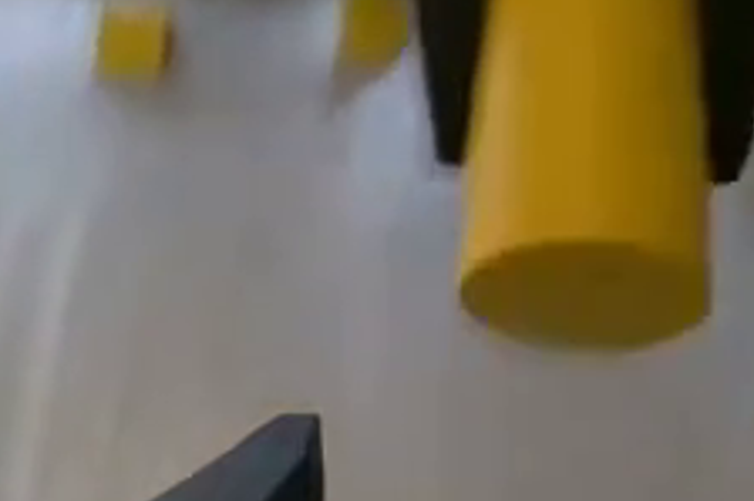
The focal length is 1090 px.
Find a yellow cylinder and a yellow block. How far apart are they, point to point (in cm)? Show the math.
Yellow cylinder: at (584, 243), depth ≈ 12.0 cm
Yellow block: at (132, 45), depth ≈ 49.4 cm
Gap across the image ≈ 18.1 cm
Depth gap = 49.4 - 12.0 = 37.4 cm
Straight-line distance = √(gap across the image² + depth gap²) = √(18.1² + 37.4²) = 41.5 cm
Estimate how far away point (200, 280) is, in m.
0.414
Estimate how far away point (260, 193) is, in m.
0.451
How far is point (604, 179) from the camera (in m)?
0.122
